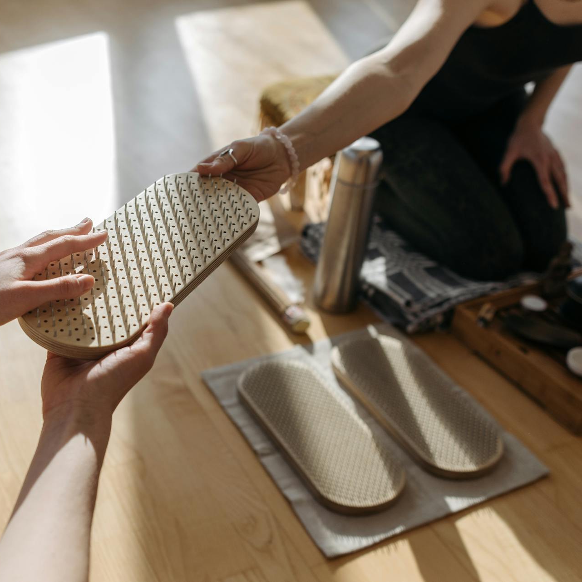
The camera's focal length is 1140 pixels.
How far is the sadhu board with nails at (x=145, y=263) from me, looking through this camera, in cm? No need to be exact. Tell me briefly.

The z-distance from the camera to the sadhu board with nails at (x=145, y=263) is 122 cm.

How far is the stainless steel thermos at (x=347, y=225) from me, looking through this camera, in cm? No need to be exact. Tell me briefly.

The z-distance from the camera to the stainless steel thermos at (x=347, y=225) is 157 cm.

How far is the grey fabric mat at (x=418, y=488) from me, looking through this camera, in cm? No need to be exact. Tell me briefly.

The z-distance from the camera to the grey fabric mat at (x=418, y=488) is 138 cm.

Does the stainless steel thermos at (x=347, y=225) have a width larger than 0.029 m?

Yes

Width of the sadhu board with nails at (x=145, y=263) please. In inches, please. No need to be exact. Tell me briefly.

The width across the sadhu board with nails at (x=145, y=263) works out to 5 in.

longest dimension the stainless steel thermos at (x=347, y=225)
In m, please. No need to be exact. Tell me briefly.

The estimate for the length of the stainless steel thermos at (x=347, y=225) is 0.25 m.

